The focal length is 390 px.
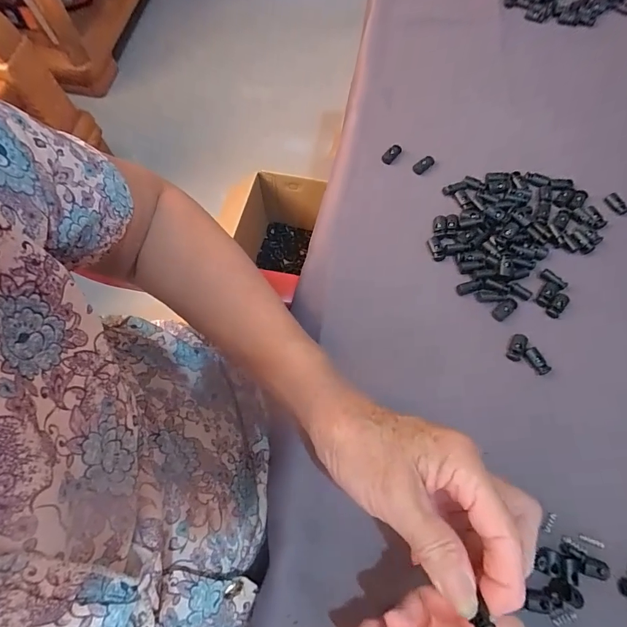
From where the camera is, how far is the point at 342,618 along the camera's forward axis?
24.5 cm

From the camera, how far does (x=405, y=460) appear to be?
20.1 centimetres

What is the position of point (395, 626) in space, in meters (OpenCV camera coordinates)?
(0.042, 0.159, 0.200)

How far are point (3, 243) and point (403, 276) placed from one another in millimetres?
332

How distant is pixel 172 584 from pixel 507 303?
30.5cm

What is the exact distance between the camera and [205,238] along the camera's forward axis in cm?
30.1

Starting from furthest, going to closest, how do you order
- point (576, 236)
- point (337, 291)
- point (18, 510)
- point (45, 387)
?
point (337, 291) > point (576, 236) > point (45, 387) > point (18, 510)

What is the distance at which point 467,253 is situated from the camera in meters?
0.334

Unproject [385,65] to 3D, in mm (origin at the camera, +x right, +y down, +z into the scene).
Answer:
(79, -272, 434)

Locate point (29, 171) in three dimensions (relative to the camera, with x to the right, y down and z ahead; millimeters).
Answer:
(-140, -70, 194)

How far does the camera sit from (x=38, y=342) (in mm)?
176

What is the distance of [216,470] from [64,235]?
0.583 feet

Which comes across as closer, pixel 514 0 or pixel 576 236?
pixel 576 236

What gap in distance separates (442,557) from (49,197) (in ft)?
0.865

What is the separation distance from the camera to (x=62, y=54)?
100.6 centimetres

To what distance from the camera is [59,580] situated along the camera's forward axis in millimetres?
156

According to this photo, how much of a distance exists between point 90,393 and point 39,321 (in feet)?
0.137

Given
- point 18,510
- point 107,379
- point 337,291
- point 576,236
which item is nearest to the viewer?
point 18,510

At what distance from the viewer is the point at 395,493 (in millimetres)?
194

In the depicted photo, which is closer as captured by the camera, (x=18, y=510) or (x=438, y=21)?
(x=18, y=510)

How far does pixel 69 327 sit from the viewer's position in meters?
0.190

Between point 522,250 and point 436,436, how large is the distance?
20.6 centimetres

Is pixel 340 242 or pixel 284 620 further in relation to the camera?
pixel 340 242
